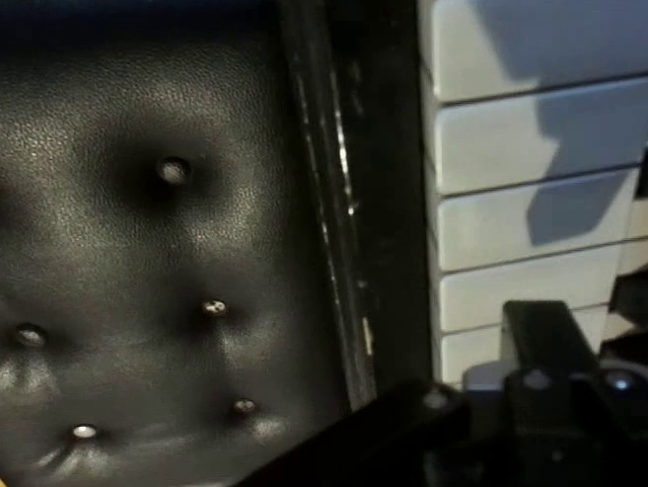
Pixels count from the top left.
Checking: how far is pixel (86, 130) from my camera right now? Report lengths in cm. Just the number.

46.7

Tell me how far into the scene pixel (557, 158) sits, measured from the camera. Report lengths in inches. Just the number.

6.2

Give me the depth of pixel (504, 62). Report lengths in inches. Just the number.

5.5

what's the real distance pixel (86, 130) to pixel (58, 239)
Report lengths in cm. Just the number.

9.3

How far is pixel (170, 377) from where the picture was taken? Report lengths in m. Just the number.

0.633

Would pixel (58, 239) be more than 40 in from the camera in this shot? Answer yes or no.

No.

